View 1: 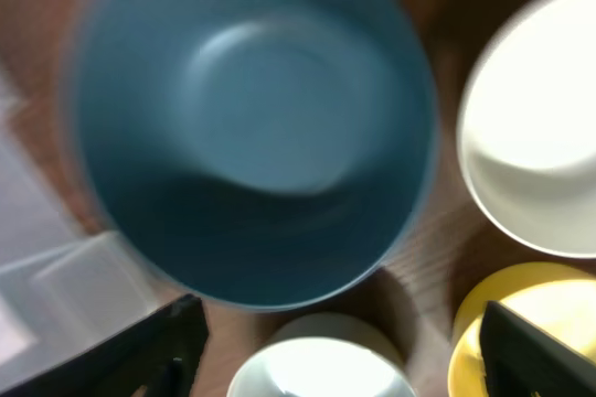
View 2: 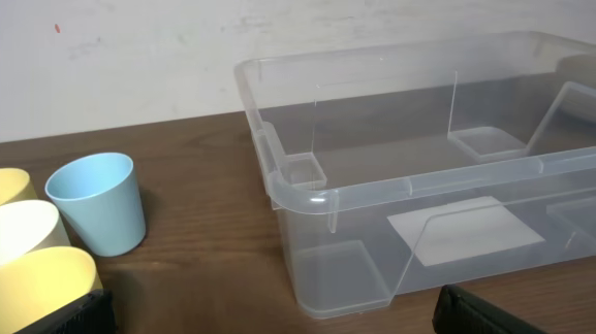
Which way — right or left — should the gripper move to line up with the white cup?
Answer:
Left.
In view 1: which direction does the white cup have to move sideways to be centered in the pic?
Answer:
Left.
